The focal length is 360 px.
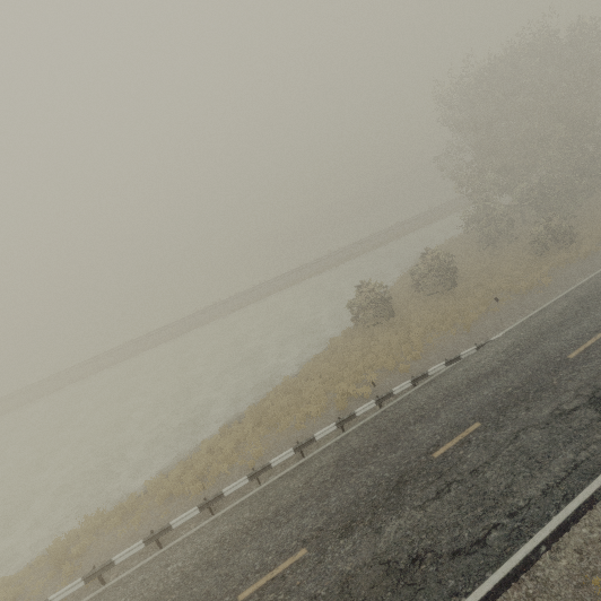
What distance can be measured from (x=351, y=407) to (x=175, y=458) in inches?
380

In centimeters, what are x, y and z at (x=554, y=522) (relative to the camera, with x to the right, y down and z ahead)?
(658, 576, 962)

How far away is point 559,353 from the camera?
15.4 m

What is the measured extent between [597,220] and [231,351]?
3116 cm

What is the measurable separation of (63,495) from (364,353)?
1844cm

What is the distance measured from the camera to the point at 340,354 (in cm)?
2277

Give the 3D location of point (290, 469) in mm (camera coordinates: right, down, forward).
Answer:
(-395, 6756, 14671)

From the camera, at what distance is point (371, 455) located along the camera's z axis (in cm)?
1374

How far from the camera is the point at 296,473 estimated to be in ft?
46.9

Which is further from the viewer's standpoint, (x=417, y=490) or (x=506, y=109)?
(x=506, y=109)

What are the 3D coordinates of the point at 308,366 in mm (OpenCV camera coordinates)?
(503, 4030, 22223)

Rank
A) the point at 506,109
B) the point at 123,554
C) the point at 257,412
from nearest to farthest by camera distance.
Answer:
the point at 123,554, the point at 257,412, the point at 506,109

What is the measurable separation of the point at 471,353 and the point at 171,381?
22913 mm

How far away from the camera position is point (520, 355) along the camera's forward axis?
16189 mm

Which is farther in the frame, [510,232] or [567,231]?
[510,232]

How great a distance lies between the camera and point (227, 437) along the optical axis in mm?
17992

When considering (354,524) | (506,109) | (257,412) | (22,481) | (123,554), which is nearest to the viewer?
(354,524)

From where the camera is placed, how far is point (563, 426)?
39.6 feet

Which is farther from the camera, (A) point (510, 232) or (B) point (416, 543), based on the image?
(A) point (510, 232)
